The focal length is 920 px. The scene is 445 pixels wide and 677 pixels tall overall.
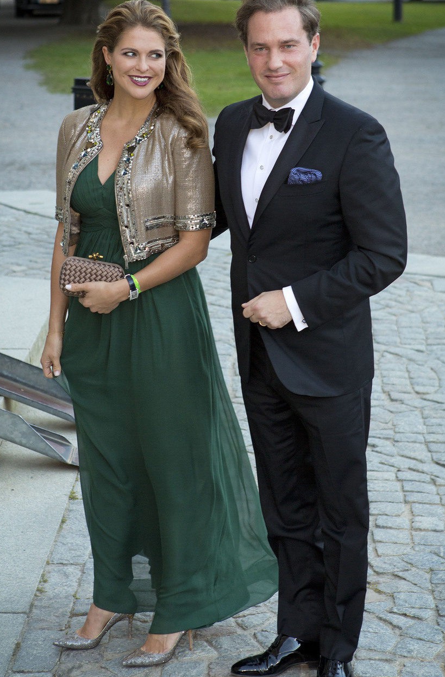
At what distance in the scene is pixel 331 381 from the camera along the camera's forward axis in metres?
2.93

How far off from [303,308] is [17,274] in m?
5.03

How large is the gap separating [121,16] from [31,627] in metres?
2.27

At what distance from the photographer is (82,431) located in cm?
329

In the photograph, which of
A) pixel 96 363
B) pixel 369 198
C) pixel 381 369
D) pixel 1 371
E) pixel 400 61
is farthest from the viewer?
pixel 400 61

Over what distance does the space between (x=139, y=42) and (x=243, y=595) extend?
2.00 metres

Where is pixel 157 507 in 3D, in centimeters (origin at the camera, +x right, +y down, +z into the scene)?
(-24, 62, 335)

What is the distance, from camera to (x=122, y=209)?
9.89 ft

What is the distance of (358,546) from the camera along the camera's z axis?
305cm

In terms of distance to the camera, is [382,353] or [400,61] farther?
[400,61]

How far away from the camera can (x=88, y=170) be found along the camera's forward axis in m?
3.06

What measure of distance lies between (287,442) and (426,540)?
1381mm

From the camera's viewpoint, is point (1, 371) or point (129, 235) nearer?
point (129, 235)

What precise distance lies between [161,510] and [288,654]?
0.68 m

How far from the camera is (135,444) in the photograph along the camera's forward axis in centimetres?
328

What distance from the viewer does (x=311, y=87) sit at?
2859 millimetres

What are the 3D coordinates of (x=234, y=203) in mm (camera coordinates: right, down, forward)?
(40, -431, 2922)

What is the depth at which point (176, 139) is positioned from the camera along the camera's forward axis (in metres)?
3.02

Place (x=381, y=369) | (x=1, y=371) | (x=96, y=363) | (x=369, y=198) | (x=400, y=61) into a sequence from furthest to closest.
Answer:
1. (x=400, y=61)
2. (x=381, y=369)
3. (x=1, y=371)
4. (x=96, y=363)
5. (x=369, y=198)

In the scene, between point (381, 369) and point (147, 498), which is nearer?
point (147, 498)

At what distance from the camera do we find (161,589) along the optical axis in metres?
3.34

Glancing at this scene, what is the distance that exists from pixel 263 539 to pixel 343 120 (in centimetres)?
164

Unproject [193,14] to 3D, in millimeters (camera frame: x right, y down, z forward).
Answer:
(-1018, -11462, 32302)
